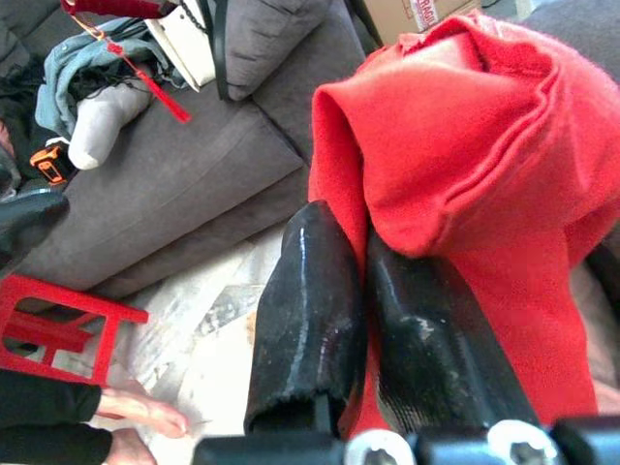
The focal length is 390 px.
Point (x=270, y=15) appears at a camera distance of 61.7 centimetres.
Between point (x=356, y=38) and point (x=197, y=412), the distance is 88.9 centimetres.
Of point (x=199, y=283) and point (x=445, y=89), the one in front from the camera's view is point (x=445, y=89).
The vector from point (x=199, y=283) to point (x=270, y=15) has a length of 80.5 centimetres.
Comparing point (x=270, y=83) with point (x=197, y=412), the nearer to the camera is point (x=270, y=83).
